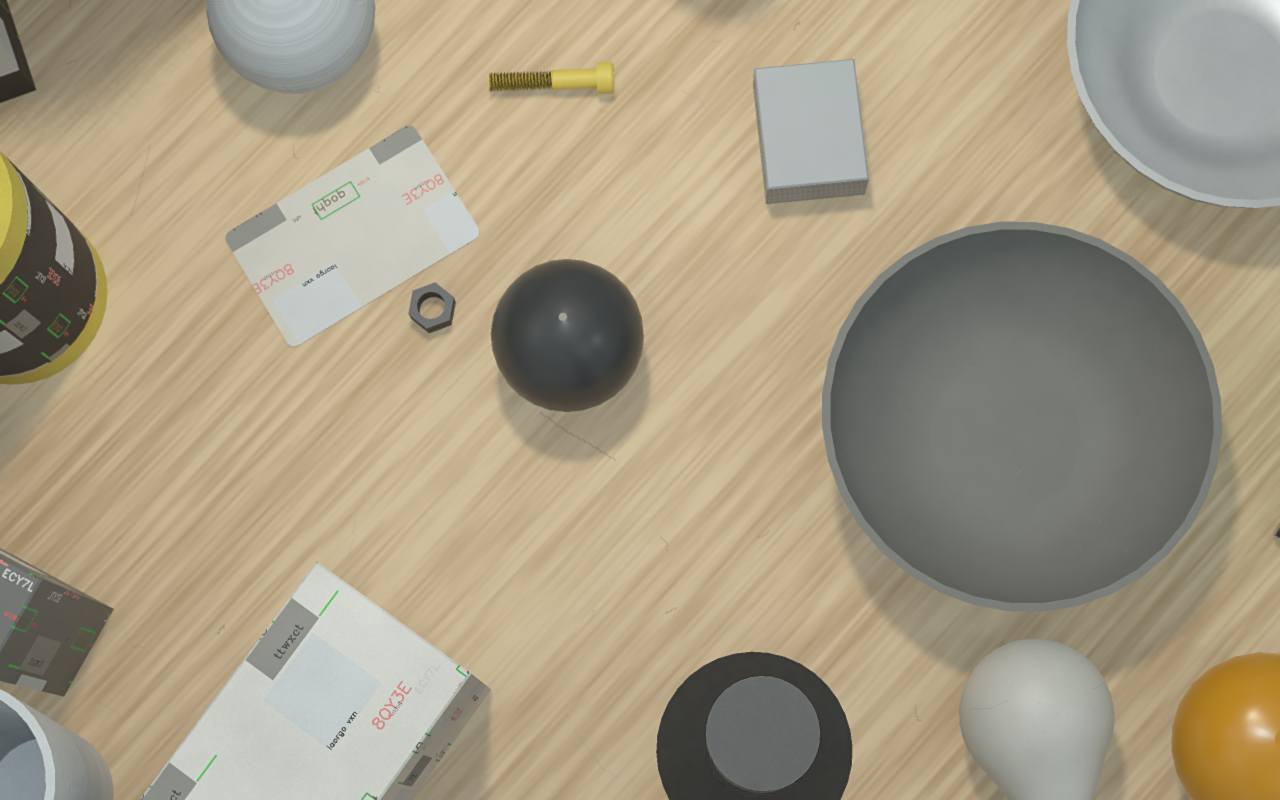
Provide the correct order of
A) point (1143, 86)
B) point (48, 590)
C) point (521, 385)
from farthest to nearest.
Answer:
point (1143, 86), point (521, 385), point (48, 590)

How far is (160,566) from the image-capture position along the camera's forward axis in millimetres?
816

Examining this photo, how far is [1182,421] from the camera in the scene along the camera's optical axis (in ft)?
2.591

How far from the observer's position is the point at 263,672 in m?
0.734

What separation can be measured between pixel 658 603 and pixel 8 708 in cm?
23.5

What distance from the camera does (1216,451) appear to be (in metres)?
0.769

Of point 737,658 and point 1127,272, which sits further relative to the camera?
point 1127,272

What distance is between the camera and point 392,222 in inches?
33.11

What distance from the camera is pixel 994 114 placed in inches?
33.24

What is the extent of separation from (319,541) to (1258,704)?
13.59 inches

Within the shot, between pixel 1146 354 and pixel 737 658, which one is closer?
pixel 737 658

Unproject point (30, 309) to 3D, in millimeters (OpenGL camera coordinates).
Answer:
(-217, 32, -768)

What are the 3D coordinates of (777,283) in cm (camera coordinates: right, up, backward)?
(5.3, 4.5, -83.3)

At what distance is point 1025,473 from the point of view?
0.811m

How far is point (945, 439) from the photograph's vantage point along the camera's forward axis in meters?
0.814

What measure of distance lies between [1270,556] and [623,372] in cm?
25.1

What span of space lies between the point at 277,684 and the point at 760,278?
0.243 m
